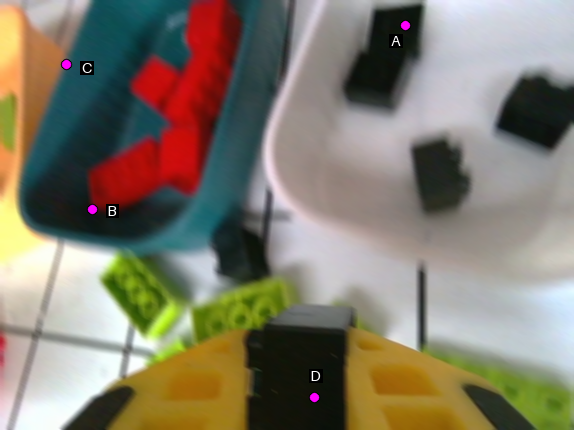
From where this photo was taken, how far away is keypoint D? 0.073m from the camera.
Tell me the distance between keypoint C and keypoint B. Just about 0.114m.
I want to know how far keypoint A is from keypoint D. It comes to 0.224m.
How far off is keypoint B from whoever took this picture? Somewhere near 0.284m.
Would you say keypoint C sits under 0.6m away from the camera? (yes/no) yes
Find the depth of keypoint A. I'd say 0.218m.
